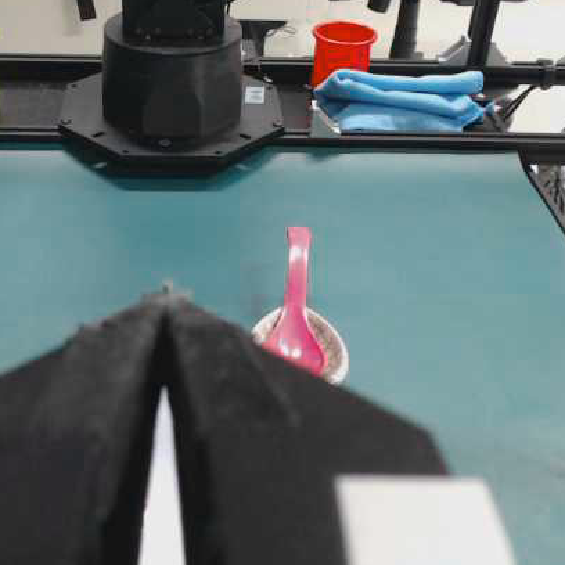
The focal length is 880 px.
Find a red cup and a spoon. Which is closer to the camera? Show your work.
Red cup: at (342, 47), depth: about 89.1 cm
Spoon: at (297, 312), depth: about 55.6 cm
Comparison: 55.6 < 89.1
Closer to the camera: spoon
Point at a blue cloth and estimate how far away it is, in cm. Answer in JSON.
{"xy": [402, 100], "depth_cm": 86.1}
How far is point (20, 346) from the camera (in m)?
0.592
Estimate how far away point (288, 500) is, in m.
0.063
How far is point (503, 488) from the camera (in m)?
0.502
